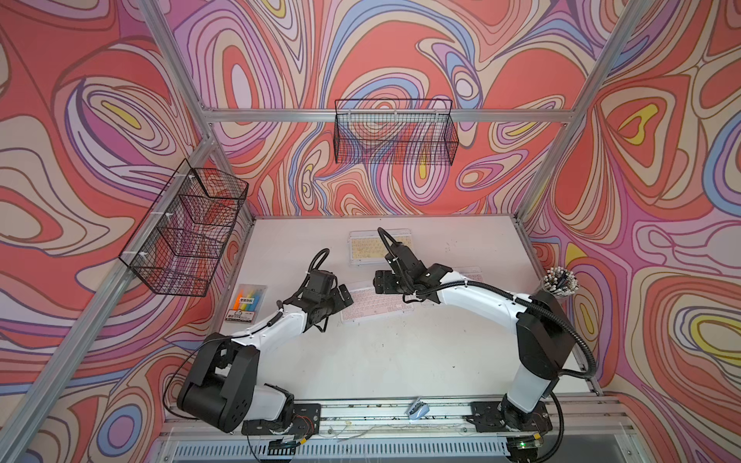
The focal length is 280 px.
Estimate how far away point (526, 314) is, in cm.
48.4
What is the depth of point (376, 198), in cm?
119.9
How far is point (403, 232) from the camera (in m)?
1.14
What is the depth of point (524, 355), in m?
0.49
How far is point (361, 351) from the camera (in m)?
0.89
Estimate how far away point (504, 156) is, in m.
1.04
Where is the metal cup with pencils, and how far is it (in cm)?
(562, 280), 84.6 cm
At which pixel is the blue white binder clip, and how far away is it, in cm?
(419, 409), 74.9 cm
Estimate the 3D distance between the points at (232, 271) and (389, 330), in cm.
66.4
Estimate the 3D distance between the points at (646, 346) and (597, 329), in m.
0.16
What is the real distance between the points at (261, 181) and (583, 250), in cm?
116.4
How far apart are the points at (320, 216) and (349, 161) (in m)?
0.30
